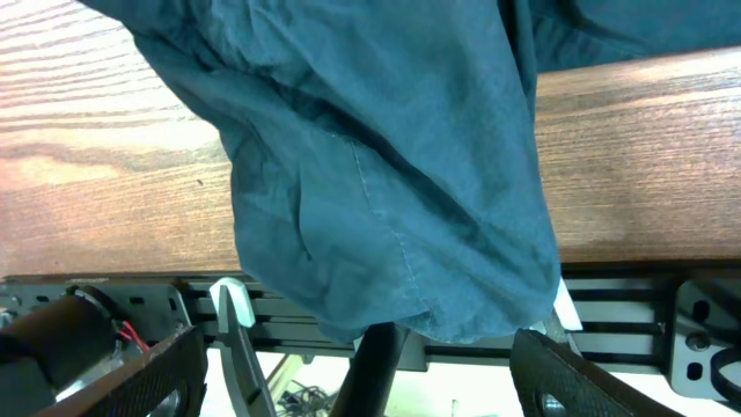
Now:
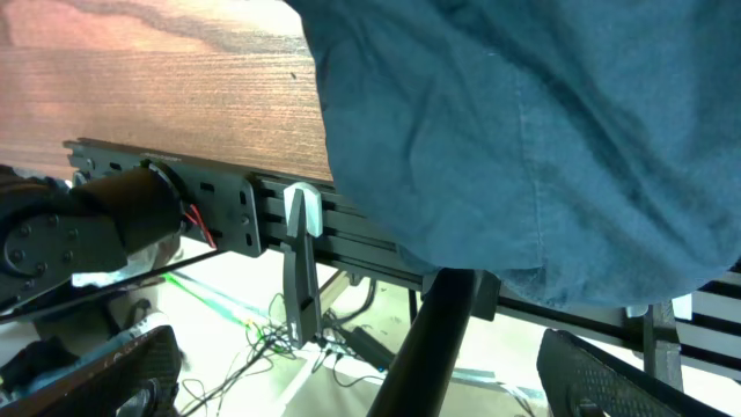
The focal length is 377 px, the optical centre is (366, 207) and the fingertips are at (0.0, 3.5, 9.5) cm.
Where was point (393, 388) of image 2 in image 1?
out of view
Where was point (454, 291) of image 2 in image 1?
[378, 349]
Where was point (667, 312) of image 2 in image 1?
[556, 328]
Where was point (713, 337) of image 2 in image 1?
[611, 340]
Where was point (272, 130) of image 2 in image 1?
[192, 233]
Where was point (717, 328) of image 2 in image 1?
[610, 331]
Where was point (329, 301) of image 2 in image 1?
[282, 388]
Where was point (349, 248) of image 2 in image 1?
[283, 331]
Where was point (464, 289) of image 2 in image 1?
[388, 345]
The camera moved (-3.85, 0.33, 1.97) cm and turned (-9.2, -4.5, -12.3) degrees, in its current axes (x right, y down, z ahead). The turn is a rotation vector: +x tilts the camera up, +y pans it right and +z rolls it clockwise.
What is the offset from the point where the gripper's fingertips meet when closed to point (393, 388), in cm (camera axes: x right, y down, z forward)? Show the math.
In image 1: out of view, so can't triangulate
Depth ≈ 14.6 cm
Right of the camera = (x - centre x) * depth / focal length = (393 - 366) * 14.6 / 377 = 1.0 cm
Down from the camera = (y - centre y) * depth / focal length = (388 - 207) * 14.6 / 377 = 7.0 cm
Offset = (right, down, depth) - fingertips = (1.0, 7.0, 14.6) - (0.0, 3.5, 9.5) = (1.0, 3.5, 5.1) cm
Would closing now pinch that exact spot? no
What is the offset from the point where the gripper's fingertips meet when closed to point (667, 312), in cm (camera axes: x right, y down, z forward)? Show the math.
In image 1: (556, 328)
Lens distortion: small
Without the rotation = (556, 328) rotated by (9.2, 4.5, 12.3) degrees = (560, 308)
Disparity in x = 560 - 667 = -107 px
Pixels from centre = 560 - 366 = 194 px
Depth = (focal length * move right - pixels from centre * move ahead) / disparity = (377 * (-3.85) - 194 * 1.97) / (-107) = (-1451.45 - 382.18) / (-107) = -1833.63 / (-107) = 17.1 cm
Right of the camera ≈ 13.8 cm
Down from the camera ≈ 4.8 cm
Offset = (right, down, depth) - fingertips = (13.8, 4.8, 17.1) - (0.0, 3.5, 9.5) = (13.8, 1.3, 7.6) cm
Would closing now pinch that exact spot? no
